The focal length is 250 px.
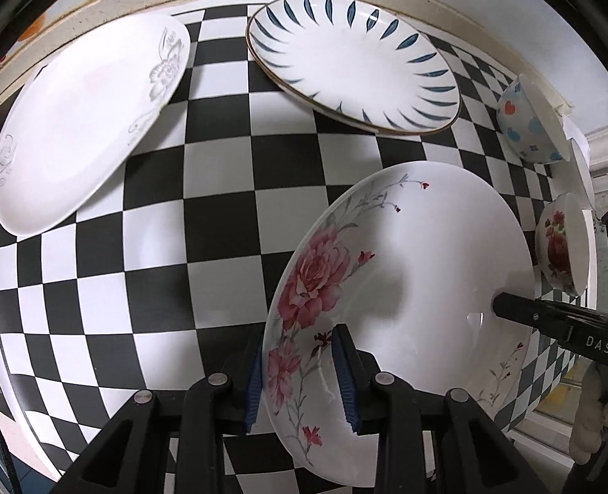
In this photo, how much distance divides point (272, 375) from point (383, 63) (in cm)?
28.5

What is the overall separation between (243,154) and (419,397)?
17.2 cm

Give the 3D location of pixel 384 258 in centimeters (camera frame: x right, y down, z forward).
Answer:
(4.8, 0.7, 14.7)

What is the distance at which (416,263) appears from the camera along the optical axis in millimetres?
156

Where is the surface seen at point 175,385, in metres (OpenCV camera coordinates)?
(-0.090, 0.095, 0.140)

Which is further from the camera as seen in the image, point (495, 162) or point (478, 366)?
point (495, 162)

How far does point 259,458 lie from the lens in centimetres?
14.3

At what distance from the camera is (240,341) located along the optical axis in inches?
6.02

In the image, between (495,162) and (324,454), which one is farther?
(495,162)

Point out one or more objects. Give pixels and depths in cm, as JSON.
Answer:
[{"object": "rose plate", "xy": [412, 282], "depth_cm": 15.8}, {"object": "checkered tabletop", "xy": [223, 215], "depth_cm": 16.0}]

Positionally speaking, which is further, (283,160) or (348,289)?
(283,160)

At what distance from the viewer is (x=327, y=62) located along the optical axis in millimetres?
190

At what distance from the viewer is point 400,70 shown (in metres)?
0.20

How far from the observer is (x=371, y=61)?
0.20 m

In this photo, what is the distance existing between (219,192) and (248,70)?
117 mm

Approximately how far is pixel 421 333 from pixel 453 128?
20.7 centimetres

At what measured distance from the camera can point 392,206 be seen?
13.0 cm

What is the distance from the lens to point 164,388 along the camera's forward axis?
0.14 metres
